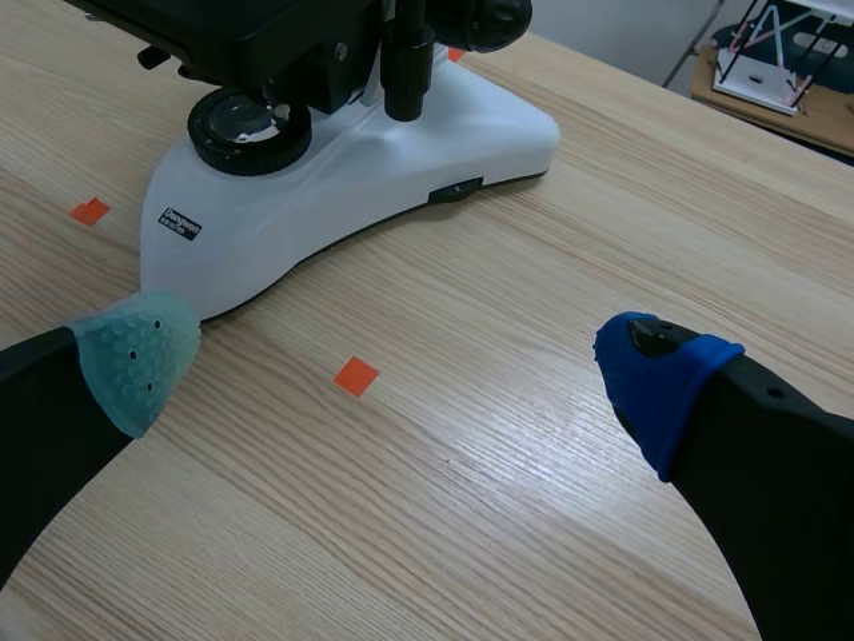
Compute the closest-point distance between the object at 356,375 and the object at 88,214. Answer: ~7.7 in
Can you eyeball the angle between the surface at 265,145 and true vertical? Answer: ~75 deg
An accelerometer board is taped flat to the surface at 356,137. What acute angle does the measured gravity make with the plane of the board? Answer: ~58 deg
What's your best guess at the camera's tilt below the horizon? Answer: ~59 deg
